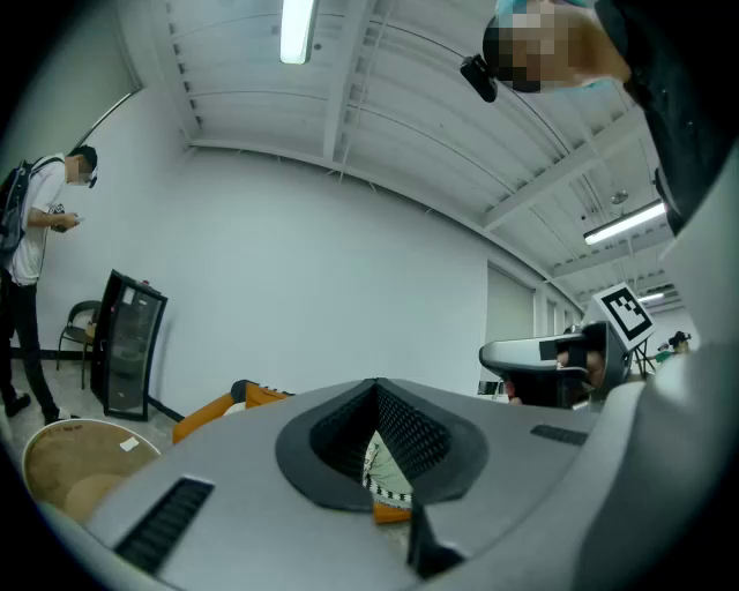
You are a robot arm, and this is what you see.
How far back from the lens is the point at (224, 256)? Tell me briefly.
1.2 meters or so.
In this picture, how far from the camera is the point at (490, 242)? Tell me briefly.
The point at (490, 242) sits about 2.1 meters away.
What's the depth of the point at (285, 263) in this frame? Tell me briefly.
It's 1.3 meters away.
